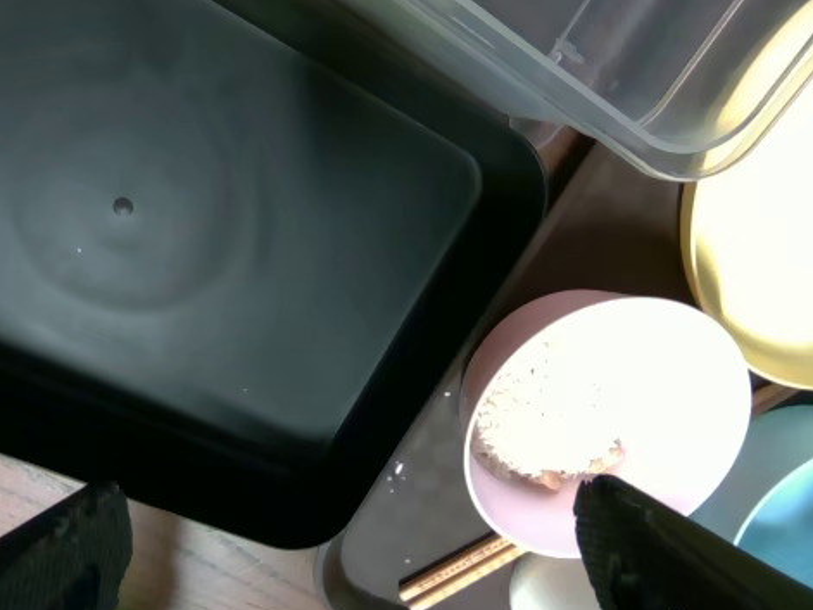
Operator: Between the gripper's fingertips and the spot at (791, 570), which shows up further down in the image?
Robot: In the image, the spot at (791, 570) appears further down.
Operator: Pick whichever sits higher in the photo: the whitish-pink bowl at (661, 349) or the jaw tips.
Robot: The whitish-pink bowl at (661, 349) is higher in the photo.
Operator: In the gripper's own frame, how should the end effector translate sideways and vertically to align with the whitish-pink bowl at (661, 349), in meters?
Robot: The gripper should go 0.136m right and 0.051m down.
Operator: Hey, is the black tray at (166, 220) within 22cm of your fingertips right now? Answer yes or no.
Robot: Yes
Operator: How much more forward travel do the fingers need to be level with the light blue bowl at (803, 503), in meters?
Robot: 0.161m in the pointing direction.
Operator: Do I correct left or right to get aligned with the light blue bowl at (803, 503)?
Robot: Looks like right.
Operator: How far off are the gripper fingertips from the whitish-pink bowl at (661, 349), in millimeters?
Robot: roughly 202mm
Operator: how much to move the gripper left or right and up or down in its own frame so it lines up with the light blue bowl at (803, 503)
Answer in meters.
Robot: The gripper should go 0.254m right and 0.162m down.
